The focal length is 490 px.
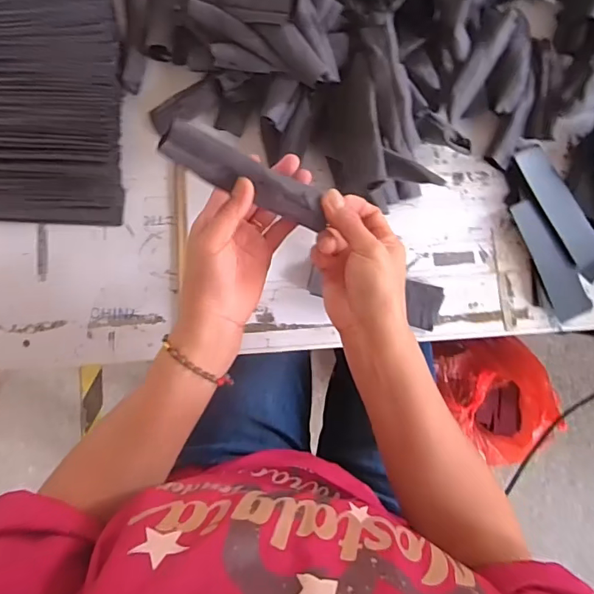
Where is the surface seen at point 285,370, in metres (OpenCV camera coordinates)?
(-0.015, 0.096, 0.649)

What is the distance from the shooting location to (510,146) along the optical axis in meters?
0.598

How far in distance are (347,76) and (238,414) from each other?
41.2cm

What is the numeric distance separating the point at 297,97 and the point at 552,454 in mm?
1273

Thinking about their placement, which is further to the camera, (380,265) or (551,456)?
(551,456)

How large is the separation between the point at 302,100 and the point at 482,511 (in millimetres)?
431

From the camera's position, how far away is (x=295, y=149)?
55.3 centimetres

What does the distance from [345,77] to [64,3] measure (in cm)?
32.7

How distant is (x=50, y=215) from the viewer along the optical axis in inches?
21.68

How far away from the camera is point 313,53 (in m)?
0.484

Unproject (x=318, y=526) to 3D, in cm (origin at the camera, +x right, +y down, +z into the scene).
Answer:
(1.4, 15.2, 33.5)

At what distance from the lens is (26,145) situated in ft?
1.745

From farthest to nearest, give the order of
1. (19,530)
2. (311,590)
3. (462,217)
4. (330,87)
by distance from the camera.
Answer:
1. (462,217)
2. (330,87)
3. (19,530)
4. (311,590)

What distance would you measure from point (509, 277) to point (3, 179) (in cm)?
60.0

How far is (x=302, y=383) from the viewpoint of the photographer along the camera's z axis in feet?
2.240

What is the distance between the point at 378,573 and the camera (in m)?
0.310

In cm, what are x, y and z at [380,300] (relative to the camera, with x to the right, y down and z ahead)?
(6.5, 0.3, 38.8)

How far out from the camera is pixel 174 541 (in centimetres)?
30.2

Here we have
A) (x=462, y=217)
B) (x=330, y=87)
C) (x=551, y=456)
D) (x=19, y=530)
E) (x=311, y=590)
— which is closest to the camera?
(x=311, y=590)

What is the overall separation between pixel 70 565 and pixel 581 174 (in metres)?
0.647

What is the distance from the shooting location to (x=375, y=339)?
15.44 inches

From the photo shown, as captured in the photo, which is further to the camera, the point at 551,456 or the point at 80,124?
the point at 551,456

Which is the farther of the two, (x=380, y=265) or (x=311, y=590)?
(x=380, y=265)
